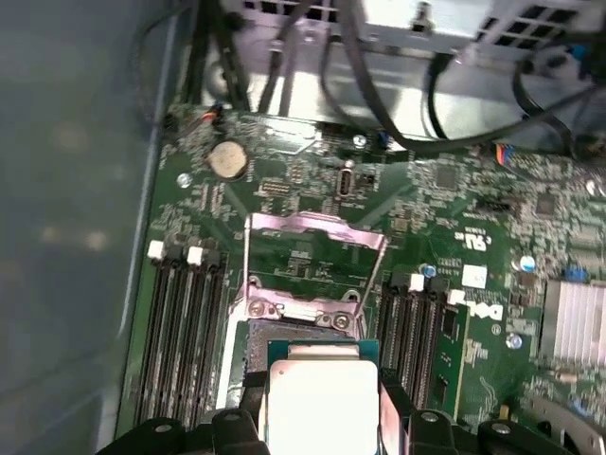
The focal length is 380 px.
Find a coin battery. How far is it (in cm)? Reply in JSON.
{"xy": [227, 159], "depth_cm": 20.6}
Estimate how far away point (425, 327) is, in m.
0.203
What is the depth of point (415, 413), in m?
0.109
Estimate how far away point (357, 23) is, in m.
0.141
